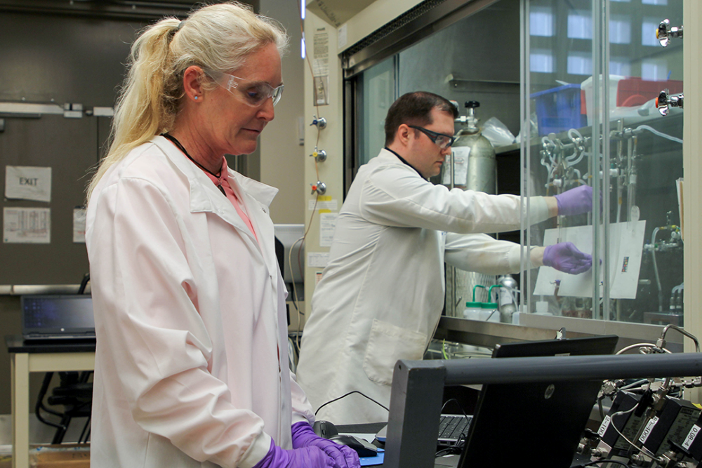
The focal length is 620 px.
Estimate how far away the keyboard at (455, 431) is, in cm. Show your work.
Edges: (439, 442), (472, 416)
True span ≈ 9.1 cm
Span in the image = √((472 − 439)² + (442 − 416)²) = 42 px
Depth = focal length × true span / span in the image = 620 × 9.1 / 42 = 134.3 cm
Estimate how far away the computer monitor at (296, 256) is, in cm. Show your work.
Edges: (289, 224), (289, 282)
True span ≈ 30.3 cm
Span in the image = 282 − 224 = 58 px
Depth = focal length × true span / span in the image = 620 × 30.3 / 58 = 323.9 cm
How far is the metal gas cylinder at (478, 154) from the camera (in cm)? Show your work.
Edges: (467, 100), (492, 194)
True span ≈ 38.5 cm
Span in the image = √((492 − 467)² + (194 − 100)²) = 97 px
Depth = focal length × true span / span in the image = 620 × 38.5 / 97 = 246.1 cm
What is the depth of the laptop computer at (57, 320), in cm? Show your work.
Edges: (21, 317), (93, 316)
True span ≈ 33.4 cm
Span in the image = √((93 − 21)² + (317 − 316)²) = 72 px
Depth = focal length × true span / span in the image = 620 × 33.4 / 72 = 287.6 cm
